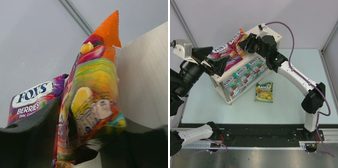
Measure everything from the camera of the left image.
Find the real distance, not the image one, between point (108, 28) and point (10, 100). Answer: Approximately 572 millimeters
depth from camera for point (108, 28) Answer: Approximately 120 millimeters
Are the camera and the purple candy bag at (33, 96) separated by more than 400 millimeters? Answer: No
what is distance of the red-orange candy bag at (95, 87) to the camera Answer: Approximately 91 millimeters
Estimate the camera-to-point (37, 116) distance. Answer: Approximately 89 millimeters
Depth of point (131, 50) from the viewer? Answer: Approximately 199 millimeters
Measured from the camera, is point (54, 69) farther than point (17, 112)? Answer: Yes
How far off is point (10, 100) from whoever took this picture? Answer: Approximately 567 millimeters
